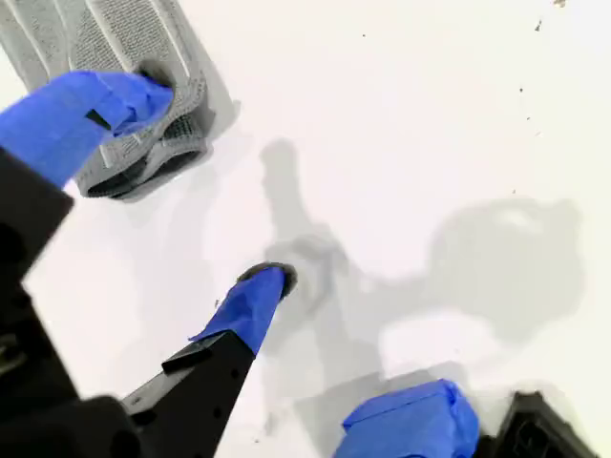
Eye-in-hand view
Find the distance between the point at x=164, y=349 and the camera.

21.2cm.

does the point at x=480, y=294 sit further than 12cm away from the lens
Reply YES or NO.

YES.

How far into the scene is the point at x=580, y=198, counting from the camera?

14.7cm.

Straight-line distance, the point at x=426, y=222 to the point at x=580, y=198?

5.1cm.

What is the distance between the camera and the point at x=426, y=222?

16.5cm.

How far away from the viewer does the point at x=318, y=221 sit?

18.0cm.

